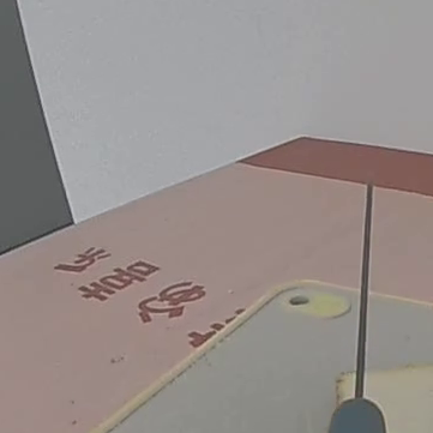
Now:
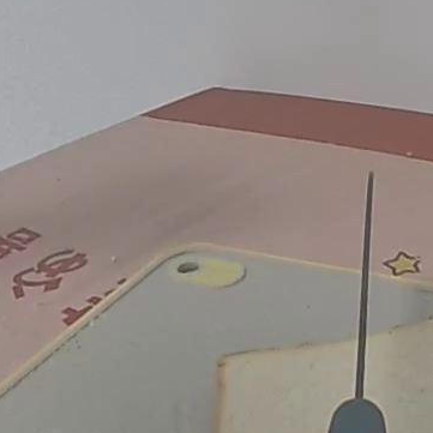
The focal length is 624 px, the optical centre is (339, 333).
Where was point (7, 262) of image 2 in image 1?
[130, 290]
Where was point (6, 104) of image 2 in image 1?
[98, 146]
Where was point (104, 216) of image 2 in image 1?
[216, 254]
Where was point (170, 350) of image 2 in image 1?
[290, 370]
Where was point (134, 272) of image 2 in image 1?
[250, 304]
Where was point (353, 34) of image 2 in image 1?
out of view
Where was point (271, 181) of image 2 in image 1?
[365, 227]
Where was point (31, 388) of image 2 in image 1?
[169, 397]
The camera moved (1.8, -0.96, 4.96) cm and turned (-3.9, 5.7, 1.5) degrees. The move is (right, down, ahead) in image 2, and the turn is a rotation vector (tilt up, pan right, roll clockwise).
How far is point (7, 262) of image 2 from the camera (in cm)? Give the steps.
Match in image 1: (130, 290)
Lens distortion: too large to triangulate
Depth ~ 37.5 cm
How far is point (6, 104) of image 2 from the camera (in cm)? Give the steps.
Match in image 1: (98, 146)
Lens distortion: too large to triangulate
Depth ~ 104.9 cm
